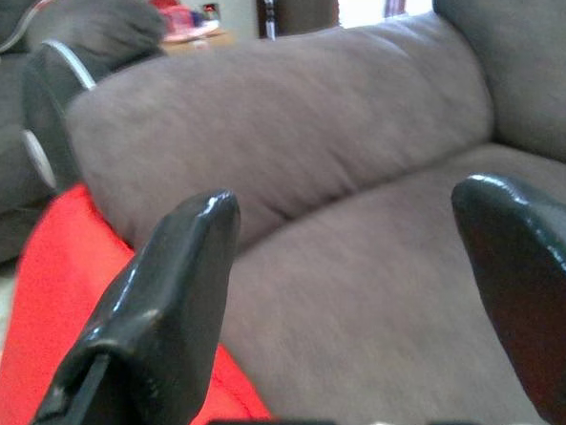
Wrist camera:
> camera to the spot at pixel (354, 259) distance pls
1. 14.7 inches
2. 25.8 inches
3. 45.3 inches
1. 14.7 inches
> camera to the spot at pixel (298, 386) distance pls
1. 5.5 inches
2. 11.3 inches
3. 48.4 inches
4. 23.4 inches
2. 11.3 inches
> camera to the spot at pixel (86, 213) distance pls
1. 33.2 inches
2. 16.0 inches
2. 16.0 inches
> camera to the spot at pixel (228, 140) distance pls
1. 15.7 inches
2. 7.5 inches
1. 15.7 inches
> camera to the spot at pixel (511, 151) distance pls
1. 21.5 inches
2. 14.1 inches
1. 21.5 inches
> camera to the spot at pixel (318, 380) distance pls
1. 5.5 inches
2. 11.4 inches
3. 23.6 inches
2. 11.4 inches
